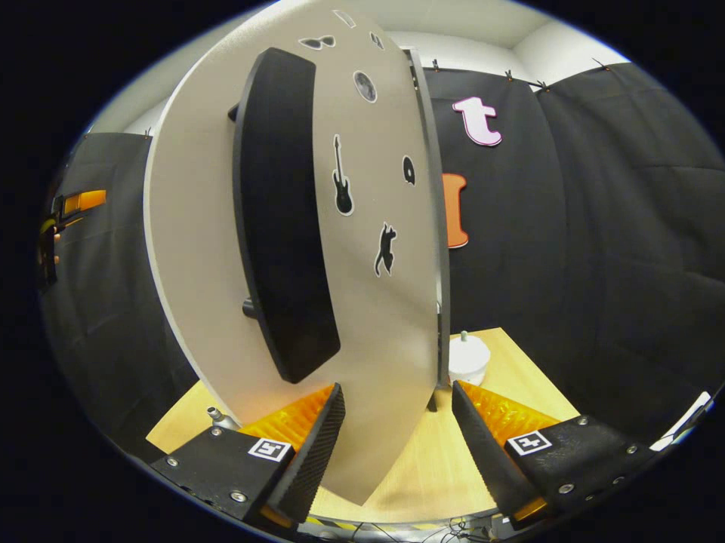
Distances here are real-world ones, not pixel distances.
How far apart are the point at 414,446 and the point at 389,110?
2.265ft

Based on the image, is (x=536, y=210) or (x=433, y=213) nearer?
(x=433, y=213)

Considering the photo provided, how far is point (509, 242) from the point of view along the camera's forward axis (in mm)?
788

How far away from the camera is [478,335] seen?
2.644ft

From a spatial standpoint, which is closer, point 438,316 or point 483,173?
point 438,316

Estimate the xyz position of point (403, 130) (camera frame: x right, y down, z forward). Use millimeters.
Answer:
(47, -209, 260)

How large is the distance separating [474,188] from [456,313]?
552 mm

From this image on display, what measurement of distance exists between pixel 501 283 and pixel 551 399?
553 millimetres

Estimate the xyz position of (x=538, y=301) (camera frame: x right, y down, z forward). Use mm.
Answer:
(731, 141, 805)

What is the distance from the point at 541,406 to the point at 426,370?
375mm

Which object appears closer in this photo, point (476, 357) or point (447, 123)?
point (476, 357)

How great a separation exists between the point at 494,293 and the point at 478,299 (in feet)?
0.236

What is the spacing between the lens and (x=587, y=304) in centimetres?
62.2

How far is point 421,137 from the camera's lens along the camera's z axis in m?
0.318

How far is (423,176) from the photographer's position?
32.4cm

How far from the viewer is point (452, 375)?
20.23 inches

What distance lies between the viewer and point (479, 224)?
2.606 ft

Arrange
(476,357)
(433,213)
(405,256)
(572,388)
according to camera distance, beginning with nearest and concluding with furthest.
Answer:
(405,256)
(433,213)
(476,357)
(572,388)

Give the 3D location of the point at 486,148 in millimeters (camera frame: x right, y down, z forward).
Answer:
(460, -547, 723)

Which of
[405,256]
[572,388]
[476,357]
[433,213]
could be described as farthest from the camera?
[572,388]

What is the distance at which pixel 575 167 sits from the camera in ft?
1.937

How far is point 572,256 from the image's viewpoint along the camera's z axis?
2.304ft

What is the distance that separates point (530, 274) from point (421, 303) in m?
0.750
